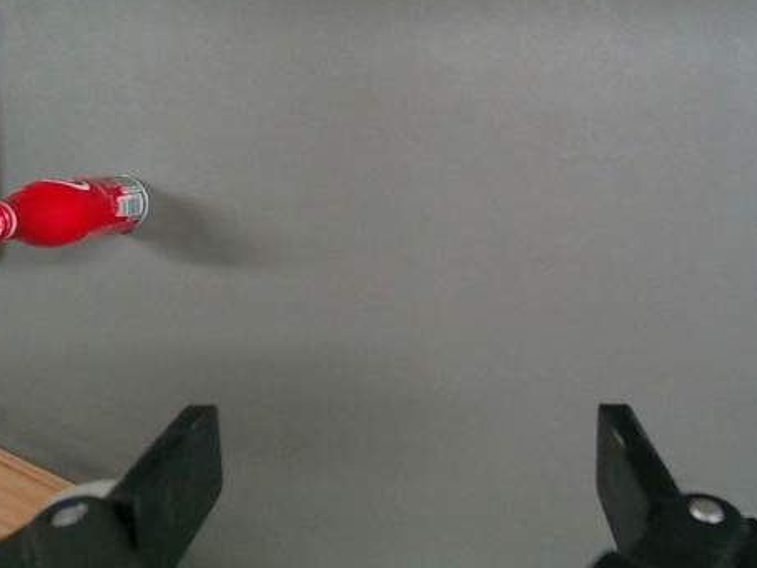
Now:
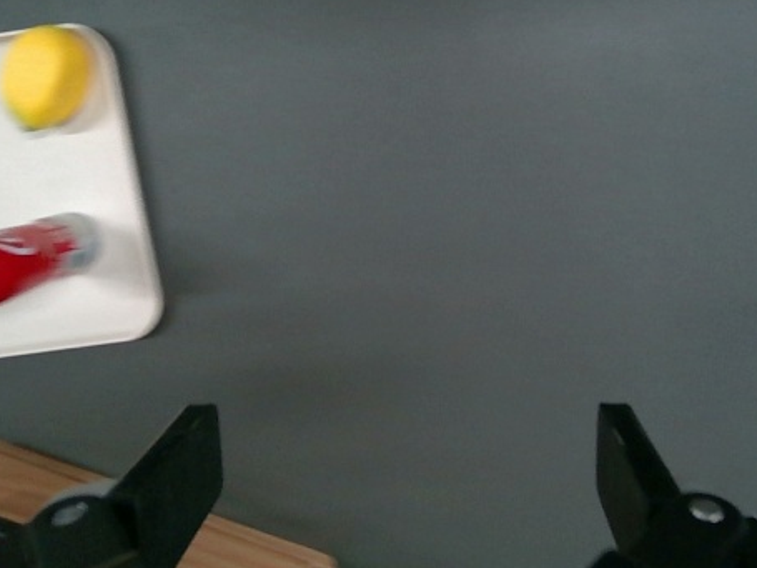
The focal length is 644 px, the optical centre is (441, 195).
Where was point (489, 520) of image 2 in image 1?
[274, 486]
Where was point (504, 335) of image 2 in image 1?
[304, 310]
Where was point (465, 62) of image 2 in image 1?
[294, 57]
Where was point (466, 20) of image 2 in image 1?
[300, 20]
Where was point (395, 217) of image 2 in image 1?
[216, 189]
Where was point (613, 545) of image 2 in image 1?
on the gripper
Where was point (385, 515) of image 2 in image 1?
hidden
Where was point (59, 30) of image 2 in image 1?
out of view
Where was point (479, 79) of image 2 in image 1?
[306, 73]
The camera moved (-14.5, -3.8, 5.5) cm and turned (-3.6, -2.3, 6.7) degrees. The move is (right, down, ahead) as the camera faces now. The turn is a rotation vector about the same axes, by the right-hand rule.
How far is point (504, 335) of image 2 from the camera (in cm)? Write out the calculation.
Same point in image 1: (304, 310)
Lens distortion: small
Without the rotation = (304, 310) rotated by (3.6, 2.3, -6.7) degrees = (344, 281)
Parallax in x = 344 − 504 = -160 px
Pixels from centre = 344 − 441 = -97 px
Depth = (focal length × move right − pixels from centre × move ahead) ÷ parallax = (644 × (-14.5) − (-97) × 5.5) ÷ (-160) = (-9338 − (-533.5)) ÷ (-160) = -8804.5 ÷ (-160) = 55.0 cm
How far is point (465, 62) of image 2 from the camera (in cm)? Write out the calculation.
Same point in image 1: (294, 57)
Lens distortion: small
Without the rotation = (294, 57) rotated by (3.6, 2.3, -6.7) degrees = (301, 32)
Parallax in x = 301 − 465 = -164 px
Pixels from centre = 301 − 441 = -140 px
Depth = (focal length × move right − pixels from centre × move ahead) ÷ parallax = (644 × (-14.5) − (-140) × 5.5) ÷ (-164) = (-9338 − (-770)) ÷ (-164) = -8568 ÷ (-164) = 52.2 cm
